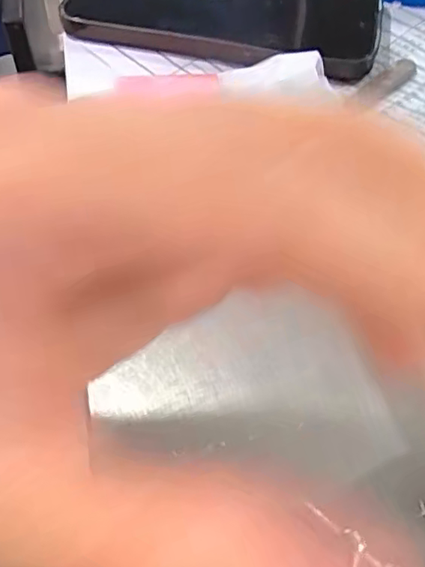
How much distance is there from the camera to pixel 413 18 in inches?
12.49

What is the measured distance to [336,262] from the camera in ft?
0.34

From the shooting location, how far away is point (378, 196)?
0.308ft

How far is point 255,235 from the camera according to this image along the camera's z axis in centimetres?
9.7

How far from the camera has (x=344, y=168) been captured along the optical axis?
0.09 m

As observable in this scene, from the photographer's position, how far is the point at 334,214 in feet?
0.32

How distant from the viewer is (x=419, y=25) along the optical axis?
1.034 feet

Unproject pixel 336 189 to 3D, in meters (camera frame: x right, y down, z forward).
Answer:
(0.020, -0.015, 0.092)

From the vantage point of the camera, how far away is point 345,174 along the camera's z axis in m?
0.09

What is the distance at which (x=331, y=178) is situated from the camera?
91 millimetres
